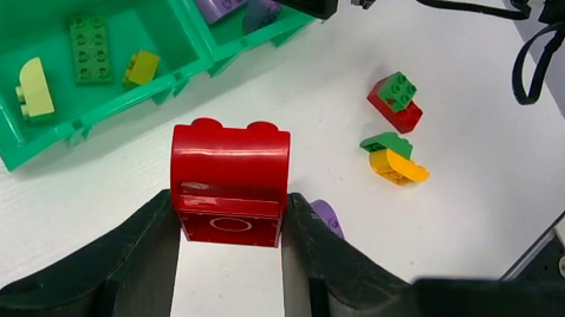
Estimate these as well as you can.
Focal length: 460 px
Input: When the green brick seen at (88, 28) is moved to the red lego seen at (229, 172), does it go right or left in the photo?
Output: right
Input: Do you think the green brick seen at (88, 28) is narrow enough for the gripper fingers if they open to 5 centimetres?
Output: yes
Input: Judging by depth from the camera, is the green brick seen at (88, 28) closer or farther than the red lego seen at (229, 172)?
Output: farther
